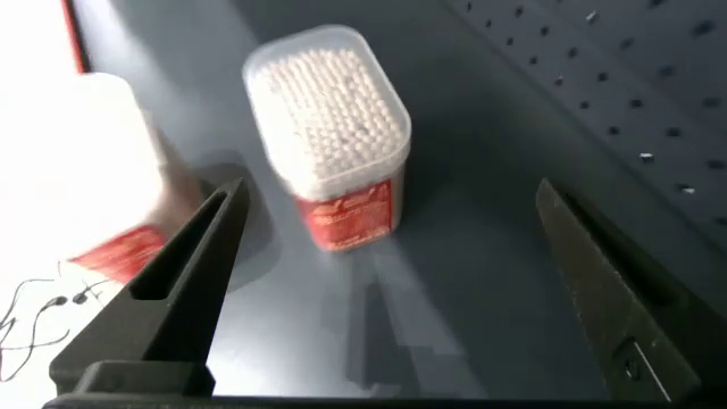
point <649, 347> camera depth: 7.3 cm
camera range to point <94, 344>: 7.0 cm
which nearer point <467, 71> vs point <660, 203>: point <660, 203>
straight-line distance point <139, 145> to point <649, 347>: 18.8 cm
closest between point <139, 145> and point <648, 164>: point <139, 145>
